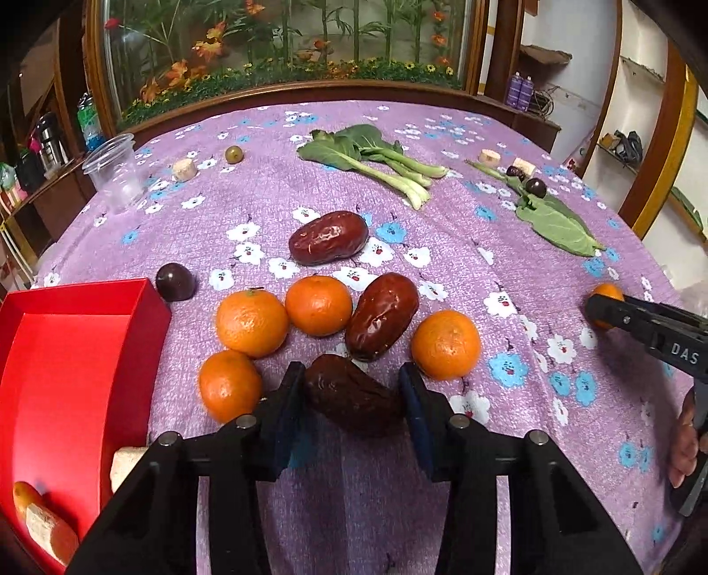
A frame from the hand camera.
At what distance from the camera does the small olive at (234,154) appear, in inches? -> About 10.8 inches
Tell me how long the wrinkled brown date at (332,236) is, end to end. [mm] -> About 51 millimetres
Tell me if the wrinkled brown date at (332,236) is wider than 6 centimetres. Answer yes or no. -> No
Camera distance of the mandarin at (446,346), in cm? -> About 11.3 centimetres
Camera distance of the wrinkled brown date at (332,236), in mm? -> About 160 millimetres
